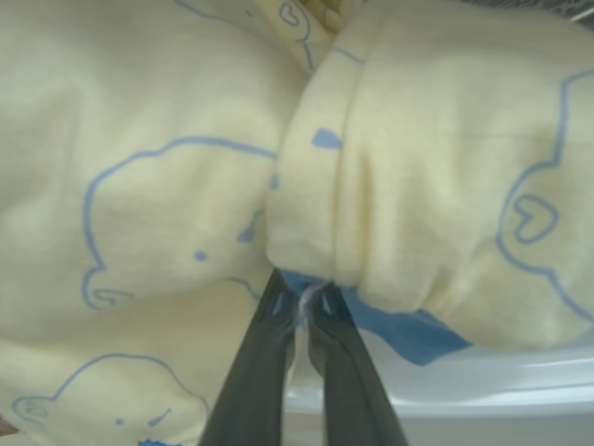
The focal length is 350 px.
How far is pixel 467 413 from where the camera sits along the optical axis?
0.135 meters

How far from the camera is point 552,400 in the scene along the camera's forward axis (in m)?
0.125

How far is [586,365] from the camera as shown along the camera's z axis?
12.2 cm

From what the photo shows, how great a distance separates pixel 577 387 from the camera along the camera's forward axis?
0.403ft

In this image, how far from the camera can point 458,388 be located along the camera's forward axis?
5.35 inches

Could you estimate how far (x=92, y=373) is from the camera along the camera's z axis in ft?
0.357

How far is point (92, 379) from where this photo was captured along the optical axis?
10.9 centimetres
